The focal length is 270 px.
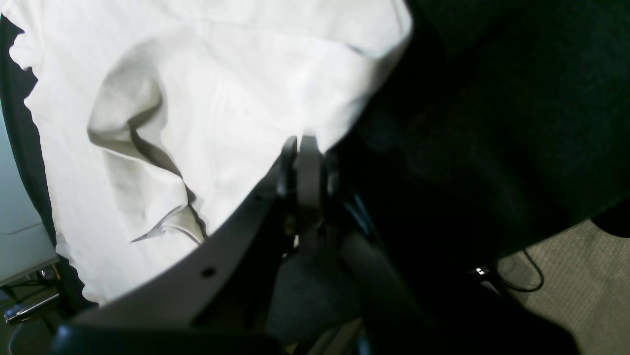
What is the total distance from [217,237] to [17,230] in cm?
82.5

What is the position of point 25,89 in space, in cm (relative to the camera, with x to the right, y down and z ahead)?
(-36.9, -11.2, 33.6)

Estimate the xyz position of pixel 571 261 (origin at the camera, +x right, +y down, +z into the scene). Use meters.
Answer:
(0.656, 0.213, 0.682)

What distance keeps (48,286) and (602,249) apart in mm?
1530

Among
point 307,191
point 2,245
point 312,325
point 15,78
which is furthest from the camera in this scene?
point 2,245

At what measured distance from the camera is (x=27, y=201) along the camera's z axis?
0.59 m

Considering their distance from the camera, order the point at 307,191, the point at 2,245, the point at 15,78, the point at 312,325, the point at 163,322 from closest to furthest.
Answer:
the point at 163,322
the point at 307,191
the point at 312,325
the point at 15,78
the point at 2,245

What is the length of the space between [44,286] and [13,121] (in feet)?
2.20

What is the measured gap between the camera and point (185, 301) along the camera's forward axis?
50mm

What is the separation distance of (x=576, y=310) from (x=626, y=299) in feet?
0.35

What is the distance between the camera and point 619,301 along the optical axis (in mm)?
651

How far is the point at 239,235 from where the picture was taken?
6.8 centimetres

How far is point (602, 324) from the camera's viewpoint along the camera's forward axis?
0.68 metres

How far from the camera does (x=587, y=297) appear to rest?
68.6 cm

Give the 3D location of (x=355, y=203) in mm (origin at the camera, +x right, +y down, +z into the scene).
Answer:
(12, 8, 82)

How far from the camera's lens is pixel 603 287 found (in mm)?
661

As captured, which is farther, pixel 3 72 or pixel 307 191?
pixel 3 72

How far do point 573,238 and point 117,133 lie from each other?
0.94m

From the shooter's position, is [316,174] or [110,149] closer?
[316,174]

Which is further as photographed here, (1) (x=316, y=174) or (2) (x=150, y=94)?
(2) (x=150, y=94)

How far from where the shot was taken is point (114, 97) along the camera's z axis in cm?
17.7

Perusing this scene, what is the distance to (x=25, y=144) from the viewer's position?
423mm

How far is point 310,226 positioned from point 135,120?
160mm
